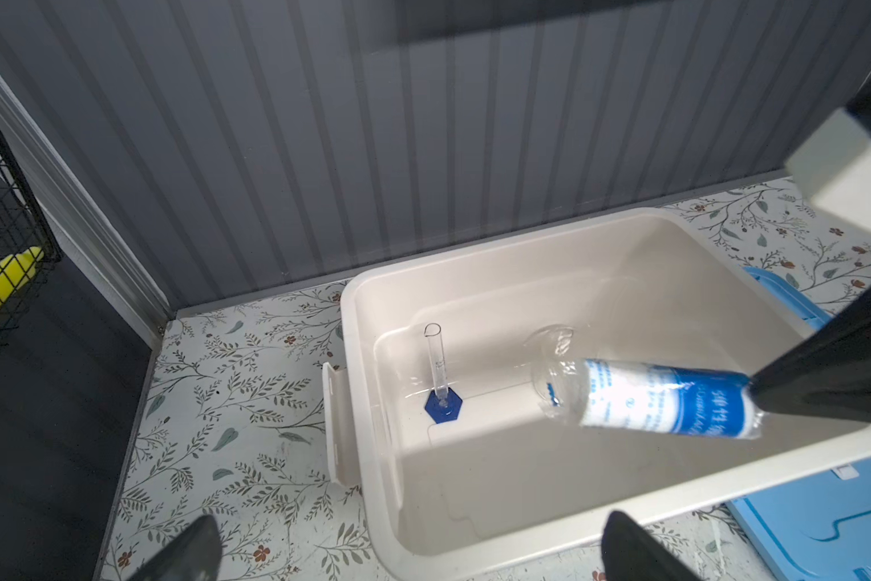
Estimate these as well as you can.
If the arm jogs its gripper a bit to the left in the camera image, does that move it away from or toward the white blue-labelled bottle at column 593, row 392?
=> Away from.
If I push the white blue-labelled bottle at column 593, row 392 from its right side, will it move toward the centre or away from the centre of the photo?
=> Toward the centre.
